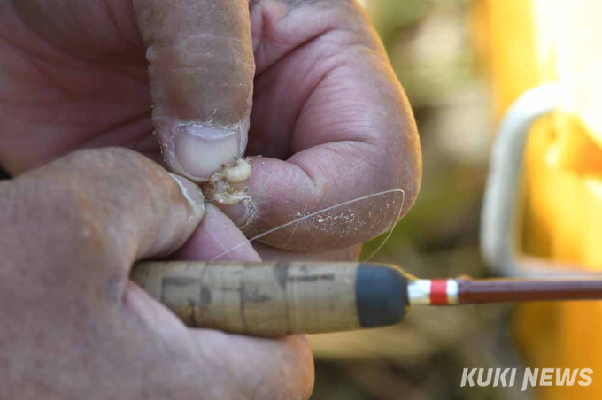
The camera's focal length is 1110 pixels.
Can you estimate how wide the rod grip at (276, 296) actually is?
Options: 16 mm | 77 mm | 35 mm | 167 mm
=> 16 mm
